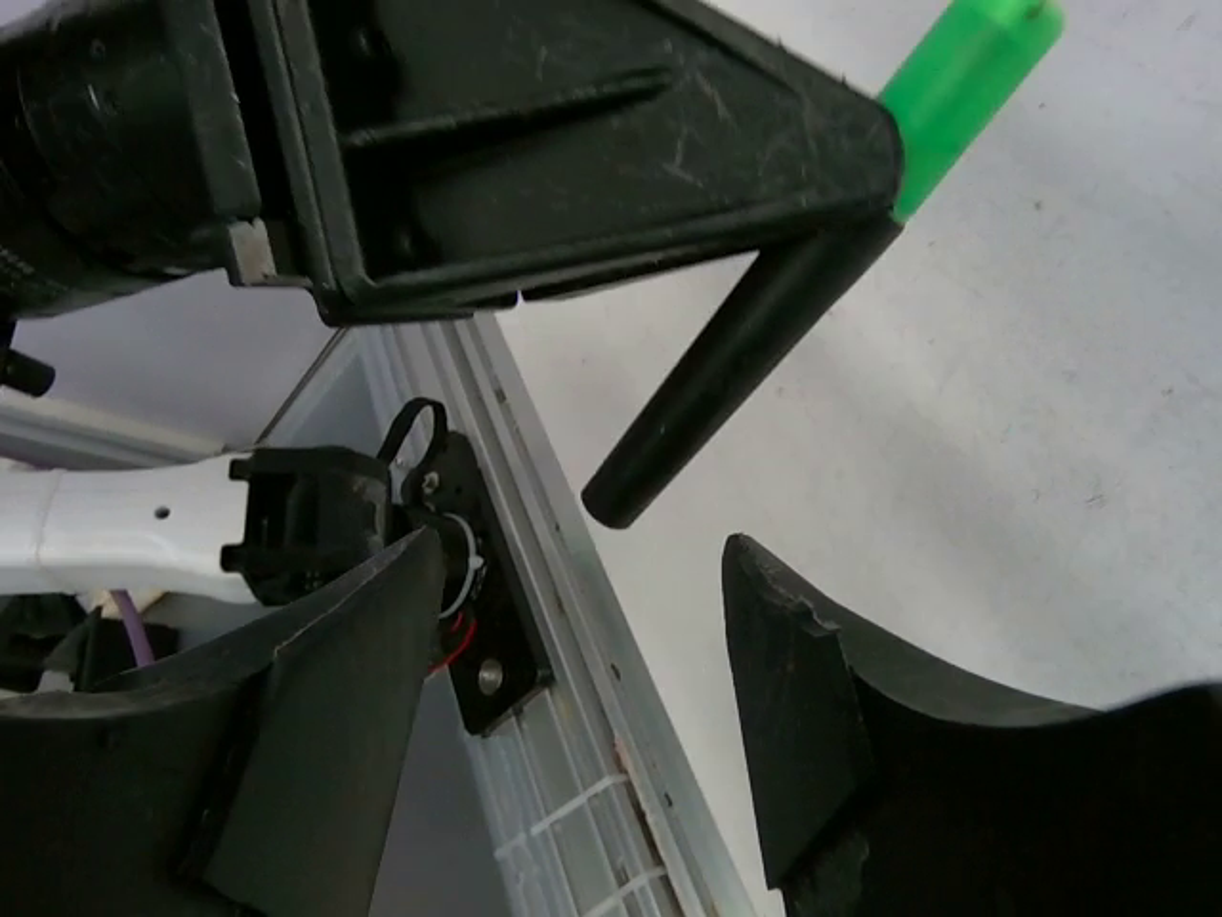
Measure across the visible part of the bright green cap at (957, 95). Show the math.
Physical size ~ 1.5 cm
Endpoints: (910, 56), (988, 120)
Size in pixels = sqrt((988 - 910)**2 + (120 - 56)**2) = 101 px
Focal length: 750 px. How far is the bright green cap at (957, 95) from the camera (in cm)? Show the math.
Distance = focal length * physical size / size in pixels = 750 * 1.5 / 101 = 11.1 cm
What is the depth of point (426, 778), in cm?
46.7
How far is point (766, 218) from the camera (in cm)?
11.6
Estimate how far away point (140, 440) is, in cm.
65.8
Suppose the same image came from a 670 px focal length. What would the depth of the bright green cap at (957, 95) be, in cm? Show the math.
Distance = focal length * physical size / size in pixels = 670 * 1.5 / 101 = 10.0 cm
